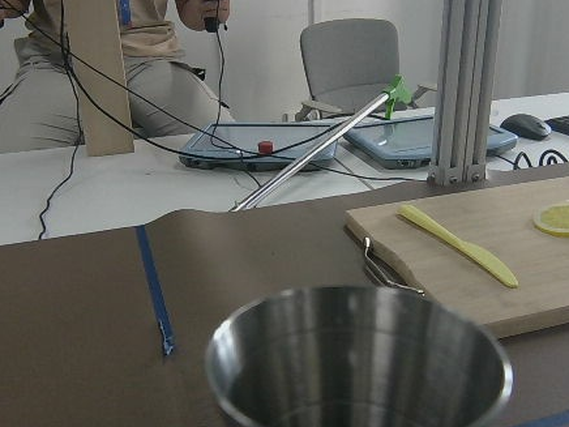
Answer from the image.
Query: Looking at this photo, what's the depth of point (58, 274)?
(A) 0.58 metres
(B) 1.01 metres
Result: (A)
Query: Point (114, 324) or point (290, 148): which one is nearer the camera?
(A) point (290, 148)
(B) point (114, 324)
Result: (B)
Query: Find which of point (259, 297) and point (342, 90) lies farther from the camera.
(A) point (259, 297)
(B) point (342, 90)
Result: (B)
